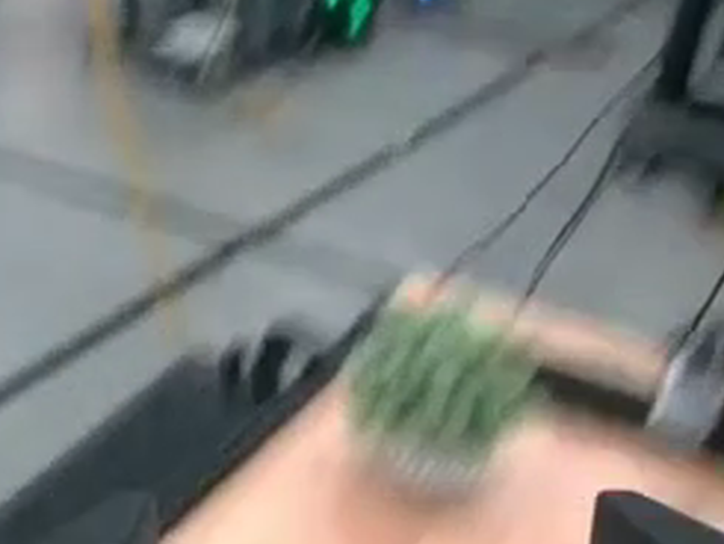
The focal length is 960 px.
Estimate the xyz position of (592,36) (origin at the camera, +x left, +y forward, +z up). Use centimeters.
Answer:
(-128.2, 564.5, 130.2)

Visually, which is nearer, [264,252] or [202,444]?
[202,444]

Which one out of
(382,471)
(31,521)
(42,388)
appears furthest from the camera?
(42,388)

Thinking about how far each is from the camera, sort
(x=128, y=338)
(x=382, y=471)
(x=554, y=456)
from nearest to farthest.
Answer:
(x=382, y=471) < (x=554, y=456) < (x=128, y=338)

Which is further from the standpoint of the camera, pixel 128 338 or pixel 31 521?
pixel 128 338

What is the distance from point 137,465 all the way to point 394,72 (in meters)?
4.008

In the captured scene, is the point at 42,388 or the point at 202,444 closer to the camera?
the point at 202,444

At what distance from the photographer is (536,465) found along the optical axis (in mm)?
820

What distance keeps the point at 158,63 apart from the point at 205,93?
0.316 m

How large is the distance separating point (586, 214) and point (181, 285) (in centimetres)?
163.0

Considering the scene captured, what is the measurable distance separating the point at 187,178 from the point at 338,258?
0.735 meters

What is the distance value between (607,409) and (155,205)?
2665 mm

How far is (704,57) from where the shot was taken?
1.305 meters

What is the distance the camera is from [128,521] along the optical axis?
9.2cm

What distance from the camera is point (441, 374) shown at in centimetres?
70.8

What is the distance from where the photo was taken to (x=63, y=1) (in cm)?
526.2

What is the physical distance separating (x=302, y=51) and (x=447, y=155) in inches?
50.86

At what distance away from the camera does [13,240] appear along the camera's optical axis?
3.036 m

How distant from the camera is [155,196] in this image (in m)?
3.418

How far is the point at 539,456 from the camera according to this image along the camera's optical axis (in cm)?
83.0

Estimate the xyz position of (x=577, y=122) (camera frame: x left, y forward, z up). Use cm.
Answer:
(-100.7, 469.2, 68.9)

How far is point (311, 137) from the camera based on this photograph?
4.032 meters

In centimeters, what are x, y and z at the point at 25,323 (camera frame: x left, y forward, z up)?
(94.0, 260.9, -14.5)
